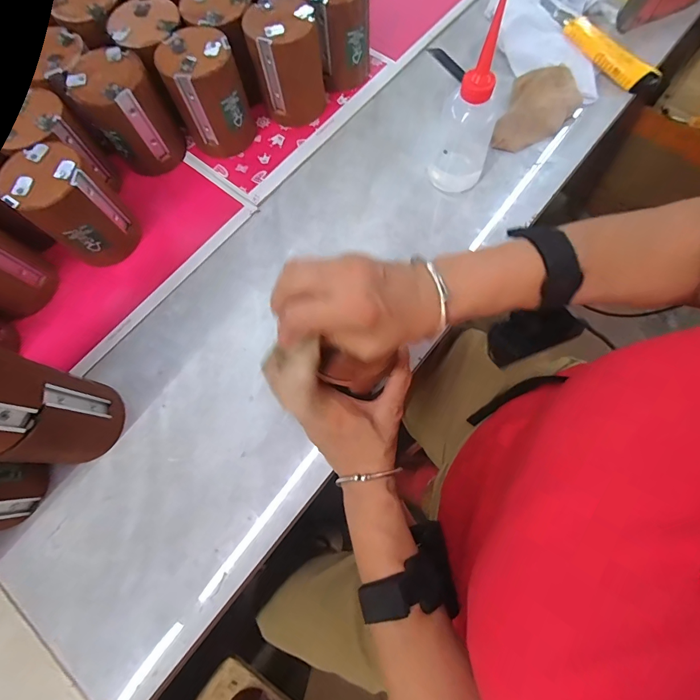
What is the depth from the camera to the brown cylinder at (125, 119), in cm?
43.1
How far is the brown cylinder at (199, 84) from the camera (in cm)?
43.4
